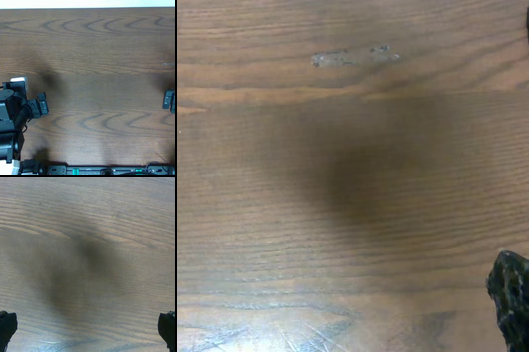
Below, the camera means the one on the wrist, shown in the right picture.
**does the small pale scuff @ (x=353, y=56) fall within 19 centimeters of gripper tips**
no

